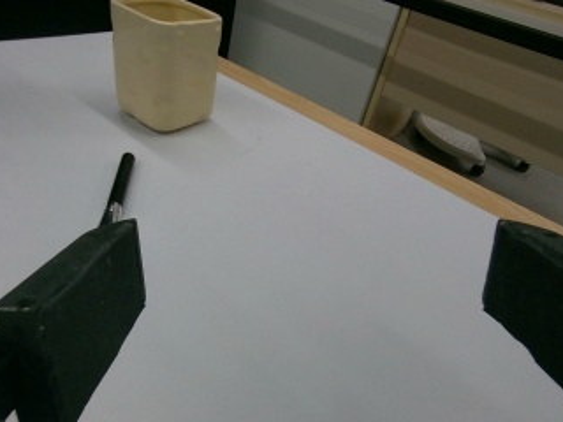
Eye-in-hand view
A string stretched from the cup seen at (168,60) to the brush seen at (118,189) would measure 13 cm.
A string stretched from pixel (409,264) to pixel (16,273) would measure 28 cm.
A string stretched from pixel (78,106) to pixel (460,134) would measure 191 cm.
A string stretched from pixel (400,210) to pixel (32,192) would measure 31 cm.
